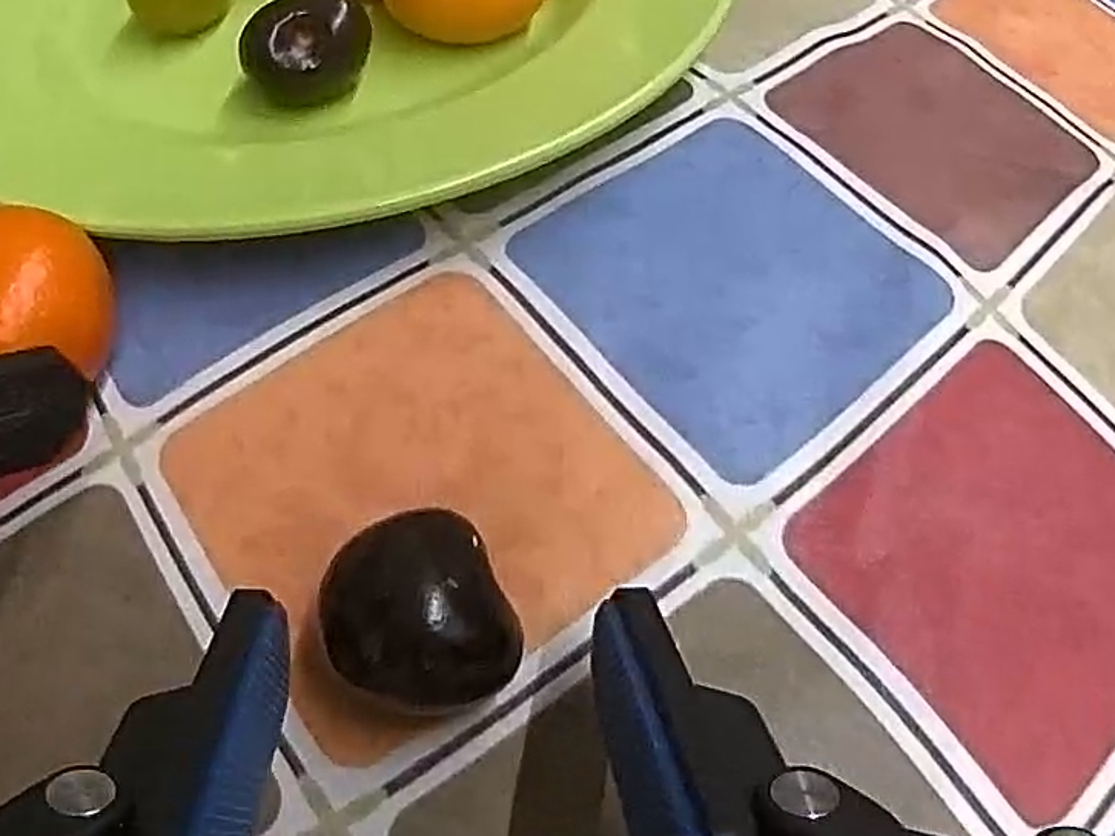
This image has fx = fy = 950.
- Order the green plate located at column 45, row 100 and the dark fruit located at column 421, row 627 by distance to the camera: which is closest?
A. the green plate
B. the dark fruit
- B
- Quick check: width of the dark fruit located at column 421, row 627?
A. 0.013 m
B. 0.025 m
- B
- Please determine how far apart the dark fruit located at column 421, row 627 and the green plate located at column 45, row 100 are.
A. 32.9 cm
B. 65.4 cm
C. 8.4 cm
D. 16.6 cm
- D
